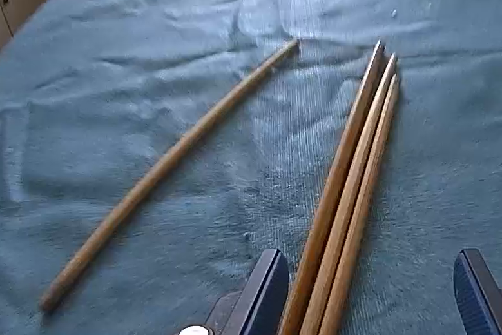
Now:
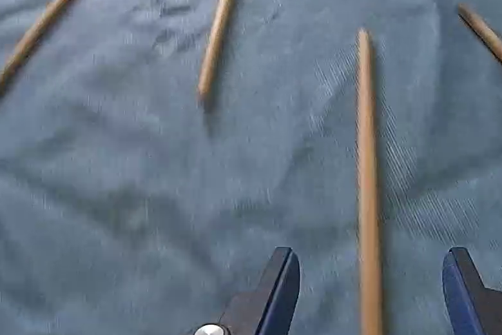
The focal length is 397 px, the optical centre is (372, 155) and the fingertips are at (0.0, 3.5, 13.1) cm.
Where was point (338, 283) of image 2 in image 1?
out of view
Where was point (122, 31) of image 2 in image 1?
[200, 286]
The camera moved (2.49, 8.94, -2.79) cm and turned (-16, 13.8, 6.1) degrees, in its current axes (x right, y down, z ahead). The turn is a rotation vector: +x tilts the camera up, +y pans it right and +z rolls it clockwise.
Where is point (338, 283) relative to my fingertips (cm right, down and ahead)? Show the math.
In image 1: out of view, so can't triangulate
Depth by eye ≈ 14.3 cm
Right of the camera ≈ -1.3 cm
Down from the camera ≈ 4.8 cm
From the fingertips = (right, down, depth) - fingertips = (-1.3, 4.8, 14.3) - (0.0, 3.5, 13.1) = (-1.3, 1.3, 1.2) cm
Between the fingers? maybe
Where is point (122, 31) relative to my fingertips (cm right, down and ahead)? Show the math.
In image 1: (200, 286)
Lens distortion: too large to triangulate
Depth by eye ≈ 17.3 cm
Right of the camera ≈ -13.2 cm
Down from the camera ≈ -6.6 cm
From the fingertips = (right, down, depth) - fingertips = (-13.2, -6.6, 17.3) - (0.0, 3.5, 13.1) = (-13.2, -10.1, 4.2) cm
Between the fingers? no
